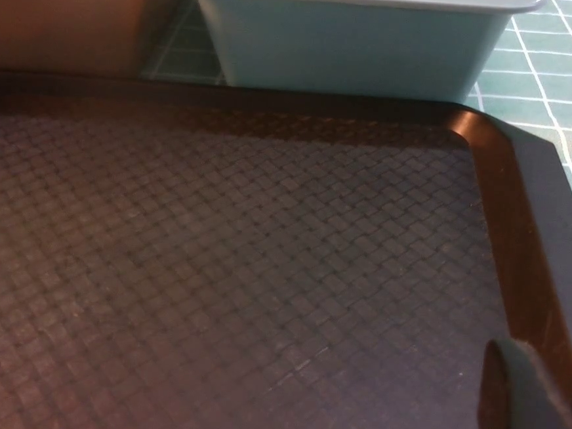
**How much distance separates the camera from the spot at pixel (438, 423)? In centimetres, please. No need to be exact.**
~23 cm.

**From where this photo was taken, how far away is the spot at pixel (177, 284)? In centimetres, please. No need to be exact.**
~28 cm.

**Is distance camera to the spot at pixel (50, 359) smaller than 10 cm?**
No.

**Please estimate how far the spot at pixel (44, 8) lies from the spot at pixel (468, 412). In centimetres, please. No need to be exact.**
~33 cm.

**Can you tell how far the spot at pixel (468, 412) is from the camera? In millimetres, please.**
~229 mm.

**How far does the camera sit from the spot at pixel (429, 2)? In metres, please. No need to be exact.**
~0.33 m.

